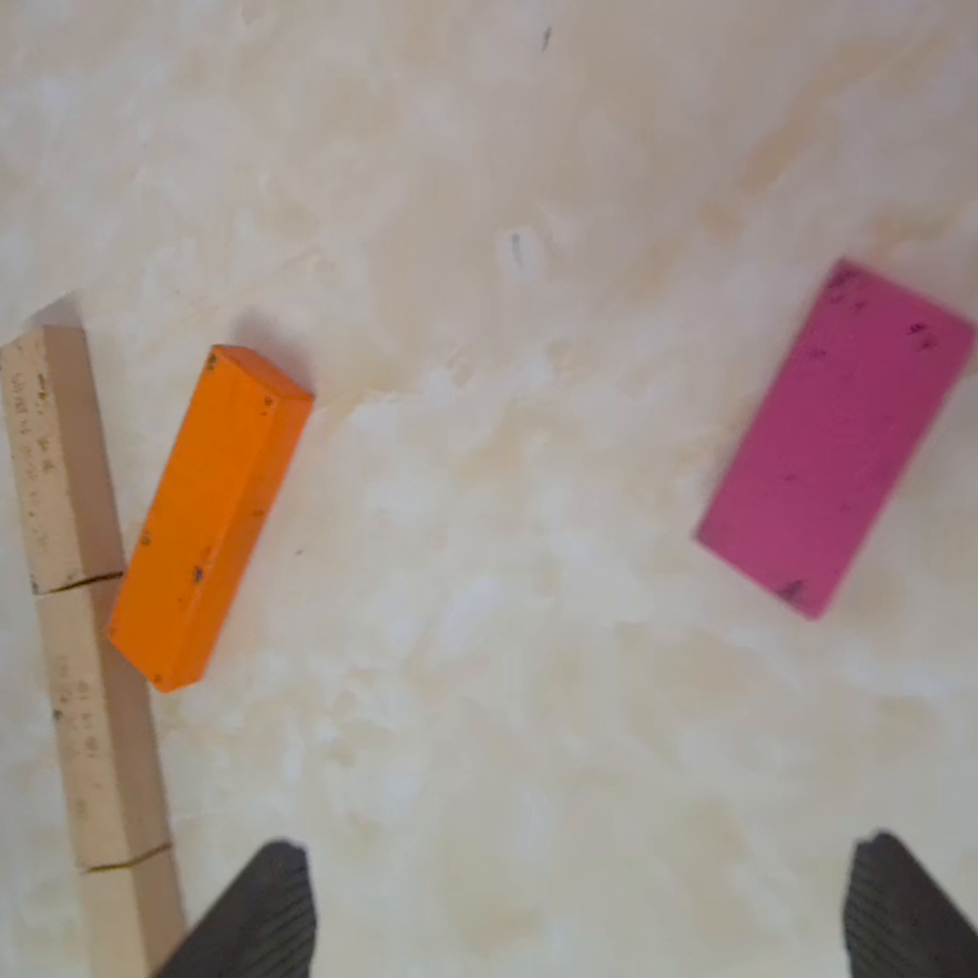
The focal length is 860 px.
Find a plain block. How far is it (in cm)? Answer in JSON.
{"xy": [48, 371], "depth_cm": 26.7}
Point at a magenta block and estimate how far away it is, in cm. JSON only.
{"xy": [867, 376], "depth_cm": 16.1}
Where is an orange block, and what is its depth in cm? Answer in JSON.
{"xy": [243, 419], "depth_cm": 23.0}
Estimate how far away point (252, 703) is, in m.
0.24
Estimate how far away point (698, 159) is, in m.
0.19
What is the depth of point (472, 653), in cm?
21.4
